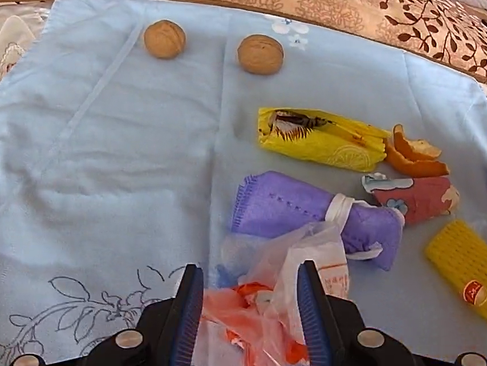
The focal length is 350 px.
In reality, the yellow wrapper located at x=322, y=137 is 35 millimetres wide.
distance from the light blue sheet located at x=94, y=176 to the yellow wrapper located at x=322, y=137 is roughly 147 millimetres
